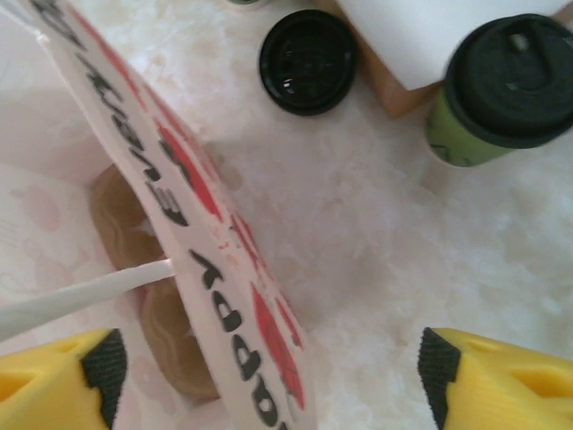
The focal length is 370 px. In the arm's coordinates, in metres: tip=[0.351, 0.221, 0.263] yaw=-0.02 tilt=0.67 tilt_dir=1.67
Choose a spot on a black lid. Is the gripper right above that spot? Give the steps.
Black lid: pixel (307, 57)
Going straight down, the gripper lands at: (298, 304)
Offset right in the image ≈ 0.014 m
Offset up in the image ≈ 0.225 m
Image right, in the arm's axes = (cos(yaw), sin(yaw)) = (cos(-0.02), sin(-0.02)) = (1.000, -0.020)
Image up, in the arm's axes = (-sin(yaw), cos(yaw)) = (0.020, 1.000)
Move = offset right * image right + offset up * image up = 0.014 * (1.000, -0.020) + 0.225 * (0.020, 1.000) = (0.019, 0.225) m
New position = tip + move = (0.351, 0.221) + (0.019, 0.225) = (0.370, 0.446) m
Length of the move = sqrt(0.019^2 + 0.225^2) = 0.226 m
Lined up (within 0.02 m)? 0.226 >= 0.02, so no
